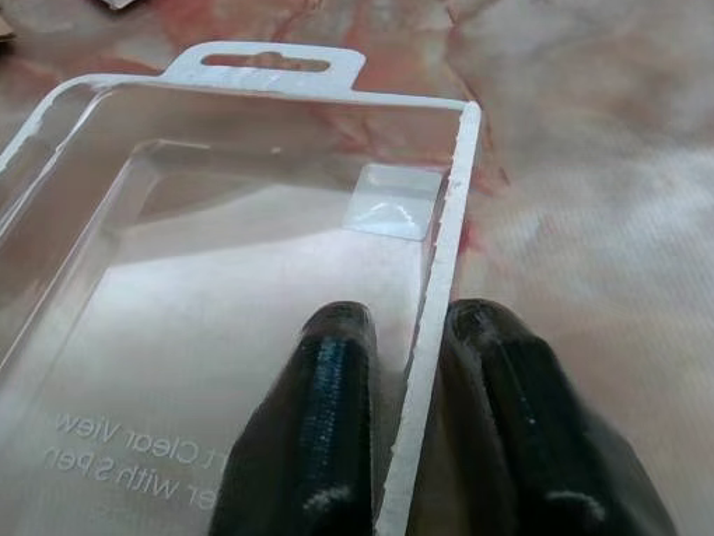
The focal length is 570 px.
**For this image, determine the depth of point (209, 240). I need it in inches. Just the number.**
5.3

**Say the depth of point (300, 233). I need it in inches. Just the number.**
5.3

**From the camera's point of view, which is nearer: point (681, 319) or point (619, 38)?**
point (681, 319)

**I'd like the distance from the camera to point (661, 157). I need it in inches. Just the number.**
5.3

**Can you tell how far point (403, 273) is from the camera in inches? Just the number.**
4.9

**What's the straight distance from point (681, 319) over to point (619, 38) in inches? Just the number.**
3.6

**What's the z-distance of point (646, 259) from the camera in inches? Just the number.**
4.7

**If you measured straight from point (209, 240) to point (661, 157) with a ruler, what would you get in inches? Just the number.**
4.3

